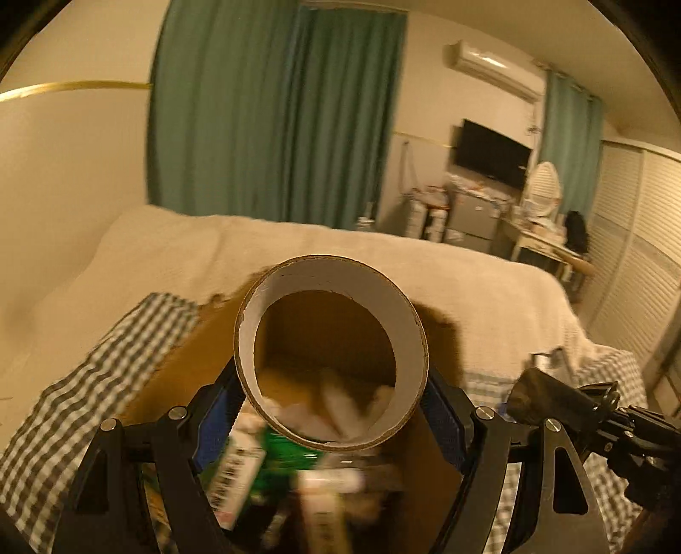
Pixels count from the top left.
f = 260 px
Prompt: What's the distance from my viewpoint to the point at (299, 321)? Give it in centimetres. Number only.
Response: 30.3

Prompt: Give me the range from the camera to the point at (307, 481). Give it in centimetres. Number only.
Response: 14.6

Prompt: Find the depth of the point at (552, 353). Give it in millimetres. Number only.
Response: 356

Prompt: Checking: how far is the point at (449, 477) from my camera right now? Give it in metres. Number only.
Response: 0.135

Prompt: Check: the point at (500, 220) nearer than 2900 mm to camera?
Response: yes

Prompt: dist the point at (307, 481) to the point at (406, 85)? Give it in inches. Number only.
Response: 92.7

